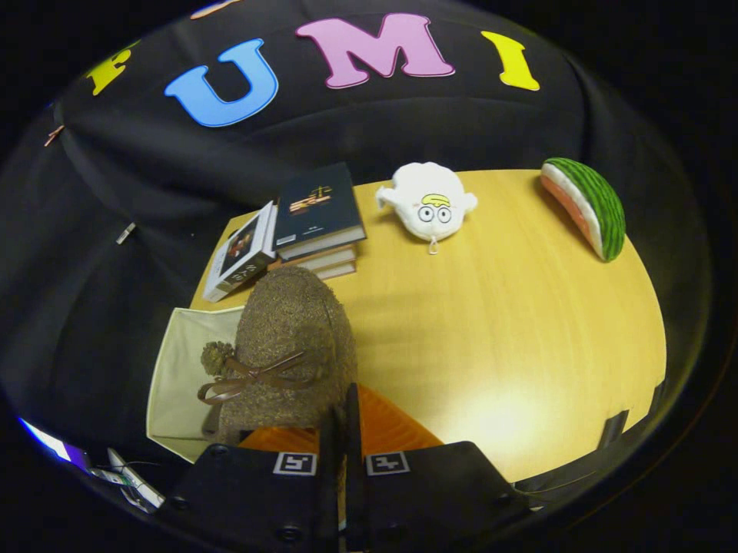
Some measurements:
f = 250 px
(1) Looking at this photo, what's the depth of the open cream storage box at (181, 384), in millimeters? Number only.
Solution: 297
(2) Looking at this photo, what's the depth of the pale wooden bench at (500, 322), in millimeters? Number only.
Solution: 360
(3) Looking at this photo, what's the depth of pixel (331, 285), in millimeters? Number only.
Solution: 492
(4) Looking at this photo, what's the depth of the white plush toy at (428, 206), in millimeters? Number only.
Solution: 430
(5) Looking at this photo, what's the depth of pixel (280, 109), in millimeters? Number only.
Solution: 503
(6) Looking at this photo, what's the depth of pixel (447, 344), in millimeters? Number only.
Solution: 366
